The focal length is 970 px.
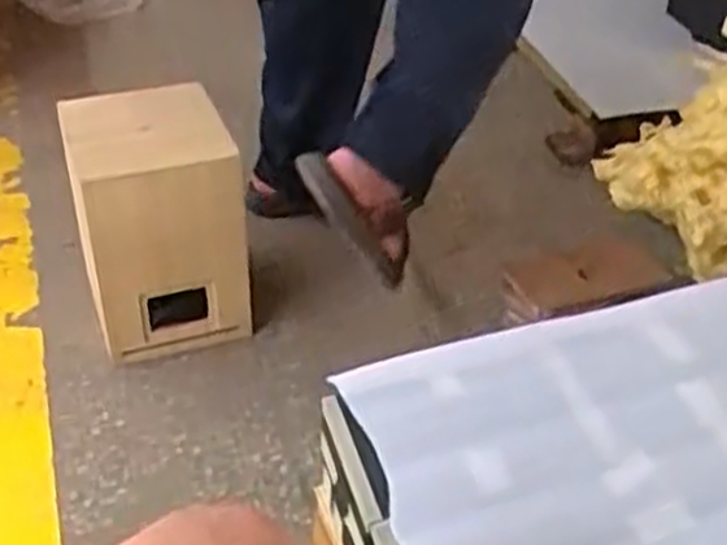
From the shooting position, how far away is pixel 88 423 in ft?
3.80

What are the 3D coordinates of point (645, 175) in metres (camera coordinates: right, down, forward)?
(0.415, -0.142, 1.429)

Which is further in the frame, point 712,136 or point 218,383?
point 712,136

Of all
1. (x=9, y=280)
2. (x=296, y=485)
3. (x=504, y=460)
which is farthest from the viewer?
(x=9, y=280)

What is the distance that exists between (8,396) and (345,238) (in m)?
0.46

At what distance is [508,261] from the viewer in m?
1.40

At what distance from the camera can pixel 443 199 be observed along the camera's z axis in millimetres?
1677

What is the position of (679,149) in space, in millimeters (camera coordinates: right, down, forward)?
(449, -174, 1380)

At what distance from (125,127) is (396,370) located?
47.3 cm

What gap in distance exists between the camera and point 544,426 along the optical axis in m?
0.82

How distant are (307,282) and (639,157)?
57.9 cm

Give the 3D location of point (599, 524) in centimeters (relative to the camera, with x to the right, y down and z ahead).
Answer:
(18.2, 19.5, 75.0)

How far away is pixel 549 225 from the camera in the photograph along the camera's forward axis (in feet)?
4.83

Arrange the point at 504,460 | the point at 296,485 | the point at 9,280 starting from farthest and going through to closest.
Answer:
the point at 9,280 > the point at 296,485 > the point at 504,460

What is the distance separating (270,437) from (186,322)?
0.658 ft

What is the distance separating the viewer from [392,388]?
0.84 meters

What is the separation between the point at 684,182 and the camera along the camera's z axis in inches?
54.96

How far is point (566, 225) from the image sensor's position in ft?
4.69

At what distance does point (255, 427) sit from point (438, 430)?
1.221 ft

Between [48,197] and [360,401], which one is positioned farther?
[48,197]

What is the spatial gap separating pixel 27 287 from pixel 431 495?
2.551ft

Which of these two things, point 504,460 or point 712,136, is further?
point 712,136

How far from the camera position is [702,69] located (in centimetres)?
163.3
